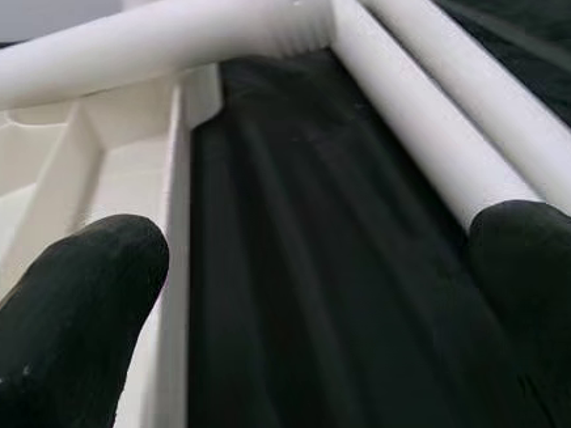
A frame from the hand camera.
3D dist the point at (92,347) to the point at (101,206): 19.9 cm
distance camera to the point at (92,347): 7.1 cm
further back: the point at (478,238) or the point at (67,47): the point at (67,47)
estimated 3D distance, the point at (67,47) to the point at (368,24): 14.9 cm
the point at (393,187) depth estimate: 24.5 cm
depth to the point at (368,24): 26.7 cm
